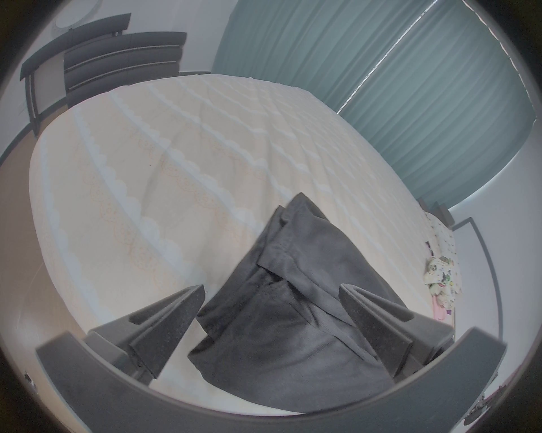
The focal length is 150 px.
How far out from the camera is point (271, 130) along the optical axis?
26.6 cm

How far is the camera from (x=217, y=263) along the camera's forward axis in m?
0.116

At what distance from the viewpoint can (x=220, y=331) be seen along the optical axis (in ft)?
0.282

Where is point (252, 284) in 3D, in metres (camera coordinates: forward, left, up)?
(0.117, 0.015, -0.057)

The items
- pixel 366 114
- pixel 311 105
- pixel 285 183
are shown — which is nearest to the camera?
pixel 285 183

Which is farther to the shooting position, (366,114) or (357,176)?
(366,114)

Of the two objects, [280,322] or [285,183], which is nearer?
[280,322]

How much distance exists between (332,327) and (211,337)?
115mm

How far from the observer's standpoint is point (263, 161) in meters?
0.204

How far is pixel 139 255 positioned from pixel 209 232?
0.204ft

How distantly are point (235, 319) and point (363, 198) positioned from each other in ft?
1.166

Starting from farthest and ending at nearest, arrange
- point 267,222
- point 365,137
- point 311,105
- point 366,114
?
point 365,137 > point 366,114 > point 311,105 > point 267,222

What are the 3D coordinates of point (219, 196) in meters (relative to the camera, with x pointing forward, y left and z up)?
(0.147, 0.053, 0.021)

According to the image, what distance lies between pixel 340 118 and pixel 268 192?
3.526 feet

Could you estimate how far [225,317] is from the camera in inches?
3.65

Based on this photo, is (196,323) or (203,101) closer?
(196,323)

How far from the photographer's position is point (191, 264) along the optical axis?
10.6 centimetres

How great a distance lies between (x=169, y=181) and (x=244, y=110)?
0.238 m

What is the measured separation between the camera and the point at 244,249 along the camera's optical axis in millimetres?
133

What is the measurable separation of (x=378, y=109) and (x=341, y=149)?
119.3cm

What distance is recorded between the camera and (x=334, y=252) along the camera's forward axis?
0.567 feet

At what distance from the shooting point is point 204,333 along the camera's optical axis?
85 millimetres

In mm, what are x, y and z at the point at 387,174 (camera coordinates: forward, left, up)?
(680, -666, 241)
